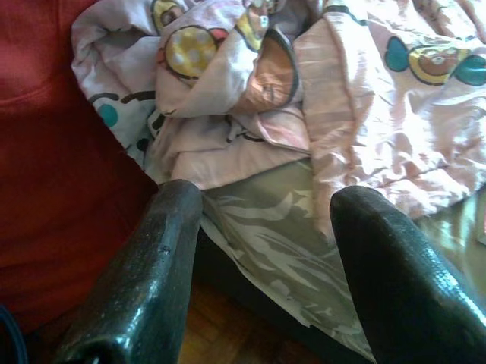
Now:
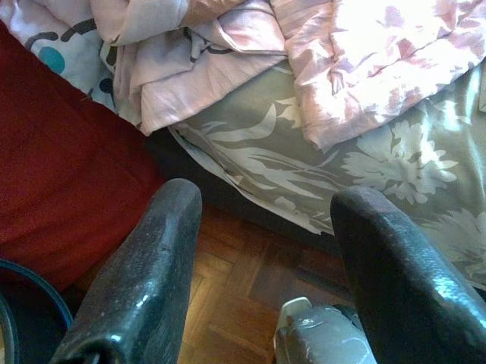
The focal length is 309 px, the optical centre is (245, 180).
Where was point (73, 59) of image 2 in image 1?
[125, 118]
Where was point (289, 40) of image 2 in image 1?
[314, 143]
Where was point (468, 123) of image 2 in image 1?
[463, 245]
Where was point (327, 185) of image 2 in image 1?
[326, 277]
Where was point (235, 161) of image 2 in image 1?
[241, 236]
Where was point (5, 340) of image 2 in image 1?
out of view
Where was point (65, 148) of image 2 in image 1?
[82, 190]
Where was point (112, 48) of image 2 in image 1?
[160, 116]
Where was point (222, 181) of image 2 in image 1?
[223, 253]
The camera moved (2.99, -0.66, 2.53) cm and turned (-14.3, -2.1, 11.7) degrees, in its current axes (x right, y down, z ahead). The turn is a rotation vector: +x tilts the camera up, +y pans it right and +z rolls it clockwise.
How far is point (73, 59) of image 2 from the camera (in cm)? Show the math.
Match in image 1: (125, 118)
Lens distortion: small
With the camera's turn undone = (125, 118) rotated by (14.3, 2.1, -11.7) degrees = (111, 61)
Shift in x = 111 - 73 = 38 px
Pixels from centre = 111 - 245 = -134 px
Depth = (focal length * move right - pixels from centre * move ahead) / shift = (309 * 2.99 - (-134) * 2.53) / 38 = (923.91 - (-339.02)) / 38 = 1262.93 / 38 = 33.2 cm
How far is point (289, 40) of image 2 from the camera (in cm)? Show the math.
Match in image 1: (314, 143)
Lens distortion: small
With the camera's turn undone = (314, 143) rotated by (14.3, 2.1, -11.7) degrees = (313, 44)
Shift in x = 313 - 289 = 24 px
Pixels from centre = 313 - 245 = 68 px
Depth = (focal length * move right - pixels from centre * move ahead) / shift = (309 * 2.99 - 68 * 2.53) / 24 = (923.91 - 172.04) / 24 = 751.87 / 24 = 31.3 cm
